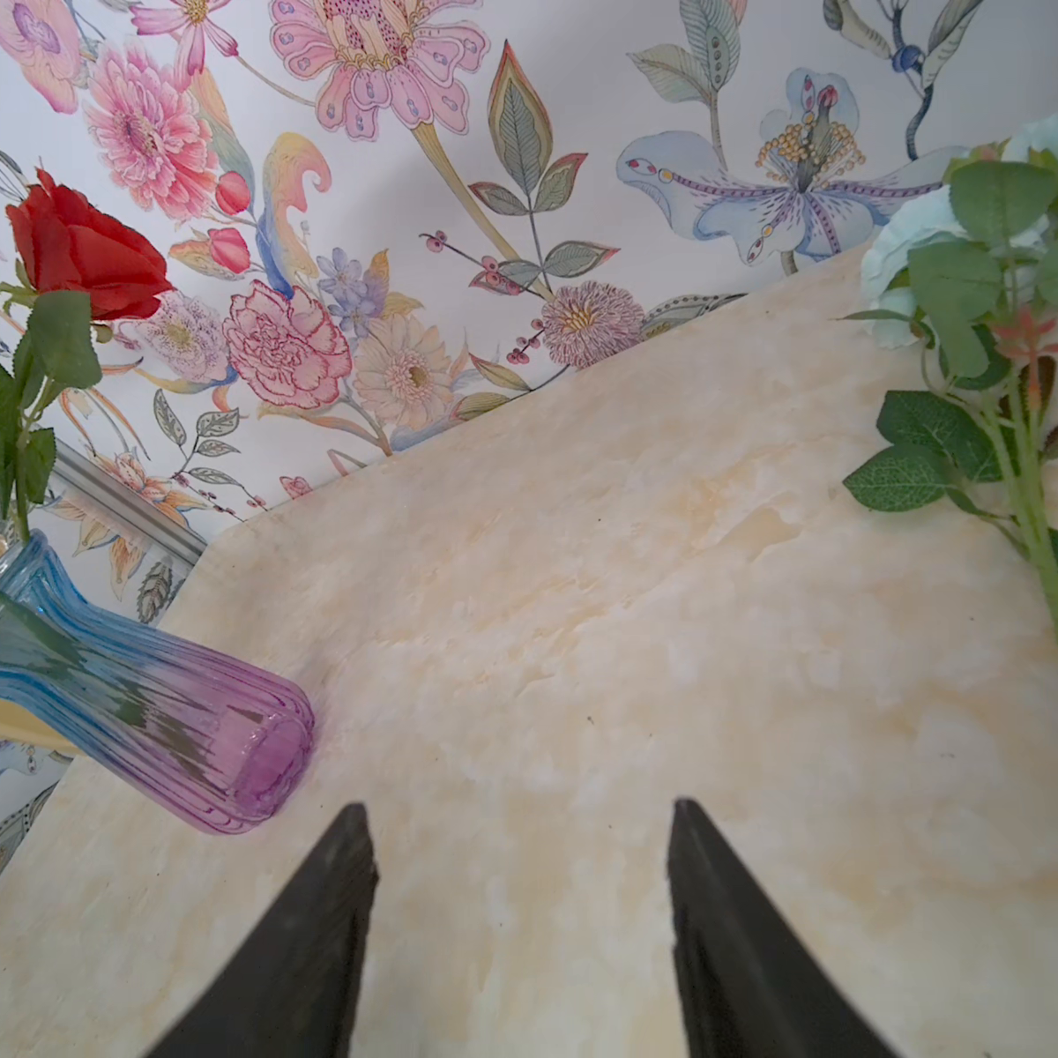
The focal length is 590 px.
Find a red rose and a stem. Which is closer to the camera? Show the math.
Red rose: at (81, 251), depth ≈ 27.5 cm
Stem: at (422, 130), depth ≈ 41.9 cm
Comparison: 27.5 < 41.9
Closer to the camera: red rose
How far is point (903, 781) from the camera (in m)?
0.213
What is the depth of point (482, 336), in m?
0.531
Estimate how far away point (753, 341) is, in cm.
40.6
